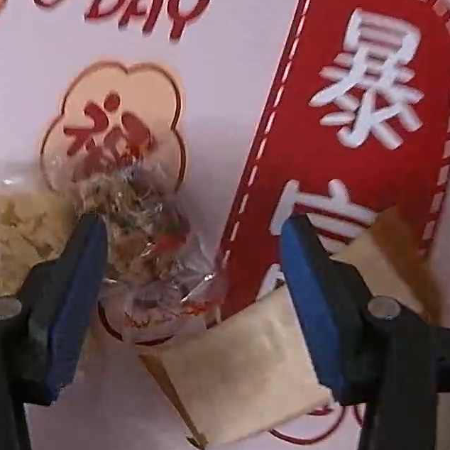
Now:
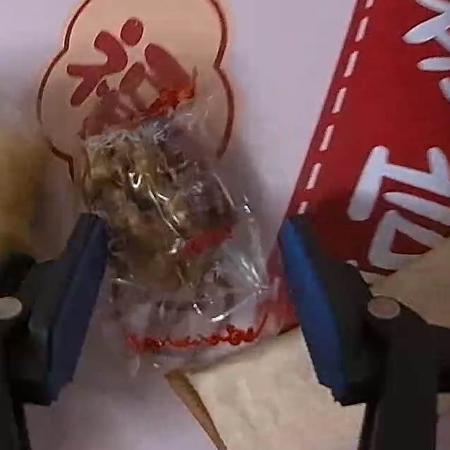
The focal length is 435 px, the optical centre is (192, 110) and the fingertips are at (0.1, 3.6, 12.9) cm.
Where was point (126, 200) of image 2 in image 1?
[109, 221]
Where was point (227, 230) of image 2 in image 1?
[183, 238]
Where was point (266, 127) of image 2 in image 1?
[210, 168]
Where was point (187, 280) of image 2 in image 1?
[153, 274]
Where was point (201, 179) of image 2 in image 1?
[161, 202]
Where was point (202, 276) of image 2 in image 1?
[165, 273]
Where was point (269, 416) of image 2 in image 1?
[222, 386]
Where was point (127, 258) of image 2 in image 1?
[113, 261]
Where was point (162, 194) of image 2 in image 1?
[134, 214]
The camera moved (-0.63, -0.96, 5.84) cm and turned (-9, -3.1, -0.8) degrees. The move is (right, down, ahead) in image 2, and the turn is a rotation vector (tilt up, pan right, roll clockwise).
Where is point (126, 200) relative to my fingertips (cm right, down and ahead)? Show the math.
In image 1: (109, 221)
Lens distortion: small
Without the rotation = (109, 221) rotated by (9, 3.1, 0.8) degrees = (134, 149)
Disparity in y = 149 - 200 = -51 px
Pixels from centre = 149 - 110 = 39 px
Depth = (focal length · move down - pixels from centre · move ahead) / disparity = (435 · (-0.96) - 39 · 5.84) / (-51) = (-417.6 - 227.76) / (-51) = -645.36 / (-51) = 12.7 cm
Right of the camera = (x - centre x) · depth / focal length = (126 - 192) · 12.7 / 435 = -1.9 cm
Down from the camera = (y - centre y) · depth / focal length = (200 - 110) · 12.7 / 435 = 2.6 cm
From the fingertips = (right, down, depth) - fingertips = (-1.9, 2.6, 12.7) - (0.1, 3.6, 12.9) = (-2.0, -1.0, -0.2) cm
Would the fingertips close on that exact spot? maybe
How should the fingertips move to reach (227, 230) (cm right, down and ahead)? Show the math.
In image 1: (183, 238)
Lens distortion: small
Without the rotation = (183, 238) rotated by (9, 3.1, 0.8) degrees = (205, 167)
Disparity in y = 167 - 230 = -63 px
Pixels from centre = 167 - 110 = 57 px
Depth = (focal length · move down - pixels from centre · move ahead) / disparity = (435 · (-0.96) - 57 · 5.84) / (-63) = (-417.6 - 332.88) / (-63) = -750.48 / (-63) = 11.9 cm
Right of the camera = (x - centre x) · depth / focal length = (227 - 192) · 11.9 / 435 = 1.0 cm
Down from the camera = (y - centre y) · depth / focal length = (230 - 110) · 11.9 / 435 = 3.3 cm
From the fingertips = (right, down, depth) - fingertips = (1.0, 3.3, 11.9) - (0.1, 3.6, 12.9) = (0.9, -0.3, -1.0) cm
Would the fingertips close on that exact spot? yes
